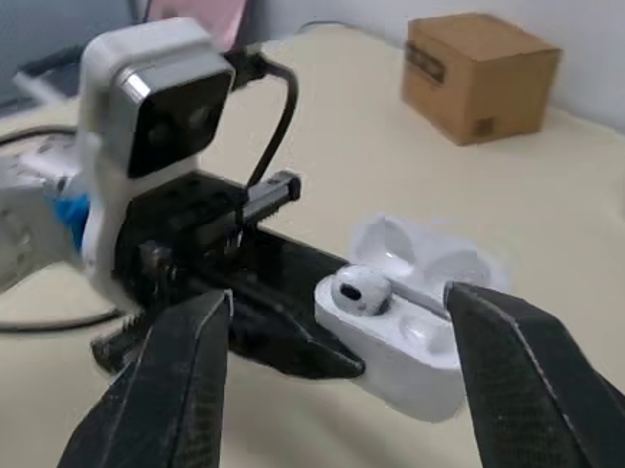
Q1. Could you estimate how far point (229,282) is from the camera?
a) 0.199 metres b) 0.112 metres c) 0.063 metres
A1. a) 0.199 metres

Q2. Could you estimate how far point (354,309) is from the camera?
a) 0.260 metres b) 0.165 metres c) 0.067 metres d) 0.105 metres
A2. b) 0.165 metres

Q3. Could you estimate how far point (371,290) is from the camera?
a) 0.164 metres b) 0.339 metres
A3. a) 0.164 metres

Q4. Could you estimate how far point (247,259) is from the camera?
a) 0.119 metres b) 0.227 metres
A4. b) 0.227 metres

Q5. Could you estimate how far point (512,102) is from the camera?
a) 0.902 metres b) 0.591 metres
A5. b) 0.591 metres

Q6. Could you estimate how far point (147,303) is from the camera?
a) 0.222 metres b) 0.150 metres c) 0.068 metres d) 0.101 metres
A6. a) 0.222 metres

